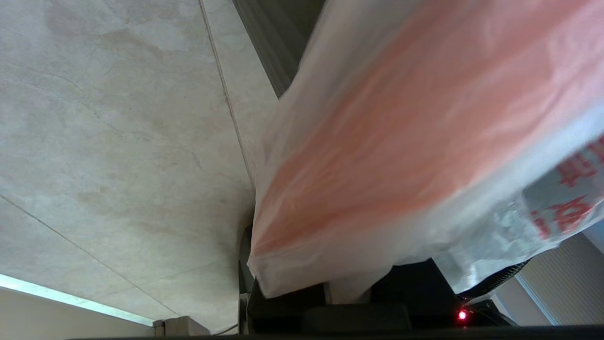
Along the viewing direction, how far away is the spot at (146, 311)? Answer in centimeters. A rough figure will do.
79 centimeters

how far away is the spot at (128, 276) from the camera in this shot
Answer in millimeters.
639 millimeters

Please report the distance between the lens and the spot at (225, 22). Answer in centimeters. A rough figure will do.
32 centimeters

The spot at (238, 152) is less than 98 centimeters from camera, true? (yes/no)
Yes

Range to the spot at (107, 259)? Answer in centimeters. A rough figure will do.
57 centimeters

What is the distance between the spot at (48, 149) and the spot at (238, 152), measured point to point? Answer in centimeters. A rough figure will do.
23 centimeters

